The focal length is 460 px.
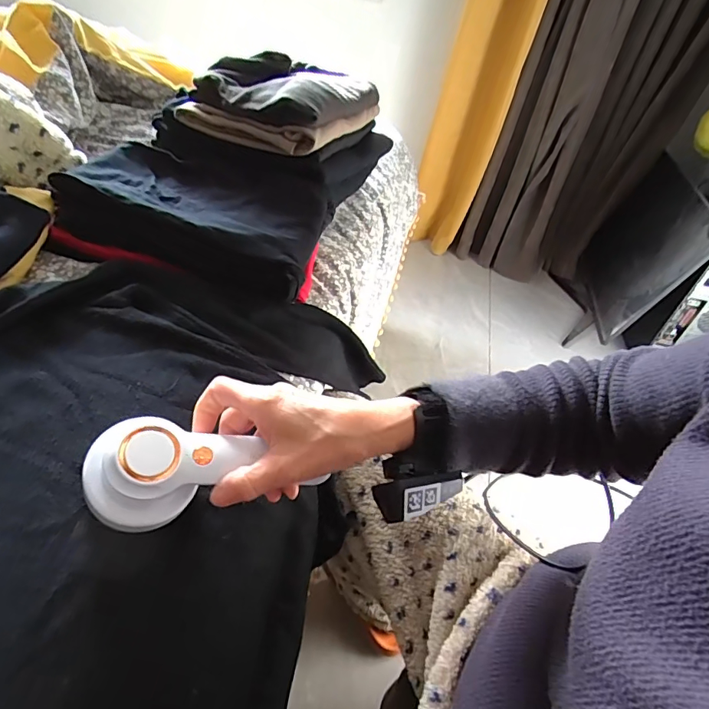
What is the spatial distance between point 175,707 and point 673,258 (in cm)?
132.5

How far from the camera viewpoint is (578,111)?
4.292 ft

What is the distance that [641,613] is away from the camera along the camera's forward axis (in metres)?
0.235

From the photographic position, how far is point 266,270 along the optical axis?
0.510 m

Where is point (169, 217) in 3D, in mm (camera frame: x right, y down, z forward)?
(-203, -150, 505)

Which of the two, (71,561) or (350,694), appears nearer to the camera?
(71,561)

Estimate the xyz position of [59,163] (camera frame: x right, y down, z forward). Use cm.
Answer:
(-36.6, -23.6, 57.0)

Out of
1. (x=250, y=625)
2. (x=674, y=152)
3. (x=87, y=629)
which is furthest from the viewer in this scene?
(x=674, y=152)

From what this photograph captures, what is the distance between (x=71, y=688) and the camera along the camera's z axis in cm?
26.3

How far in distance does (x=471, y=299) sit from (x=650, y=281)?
20.51 inches

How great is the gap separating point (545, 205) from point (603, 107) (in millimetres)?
302

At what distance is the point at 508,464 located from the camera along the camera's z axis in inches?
14.37

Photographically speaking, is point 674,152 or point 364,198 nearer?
point 364,198

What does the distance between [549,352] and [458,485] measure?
1.189 meters

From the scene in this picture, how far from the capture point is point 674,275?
3.652 ft

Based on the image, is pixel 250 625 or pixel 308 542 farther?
pixel 308 542

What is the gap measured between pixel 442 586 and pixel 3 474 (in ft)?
1.284

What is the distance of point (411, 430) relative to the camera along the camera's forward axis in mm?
323

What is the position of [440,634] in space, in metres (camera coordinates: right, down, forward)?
(0.082, 0.267, 0.436)

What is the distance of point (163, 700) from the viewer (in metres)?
0.283

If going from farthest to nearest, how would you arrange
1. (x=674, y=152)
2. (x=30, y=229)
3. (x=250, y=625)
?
(x=674, y=152)
(x=30, y=229)
(x=250, y=625)

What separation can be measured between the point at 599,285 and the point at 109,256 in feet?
4.531

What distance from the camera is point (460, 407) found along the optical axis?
1.085 ft
